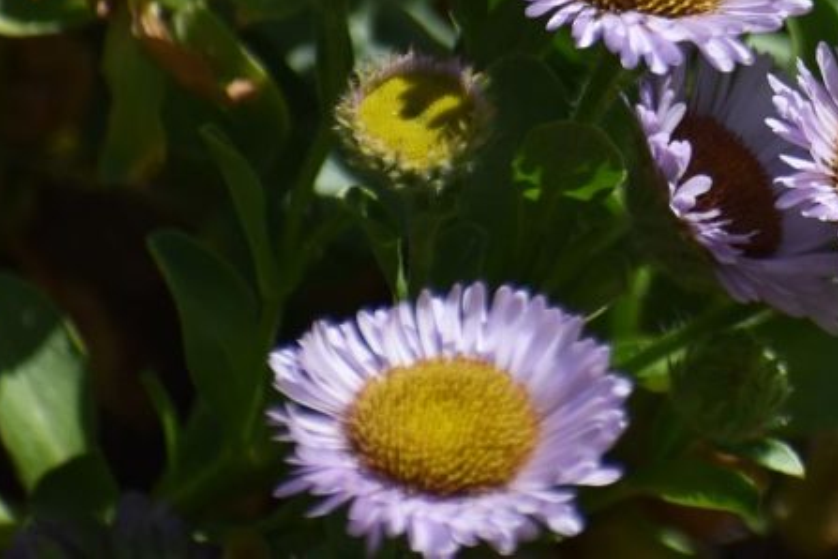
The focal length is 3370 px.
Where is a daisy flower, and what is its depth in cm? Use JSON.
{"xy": [448, 417], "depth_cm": 33.8}
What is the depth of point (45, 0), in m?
0.435
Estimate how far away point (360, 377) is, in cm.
34.4
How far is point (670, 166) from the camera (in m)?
0.355
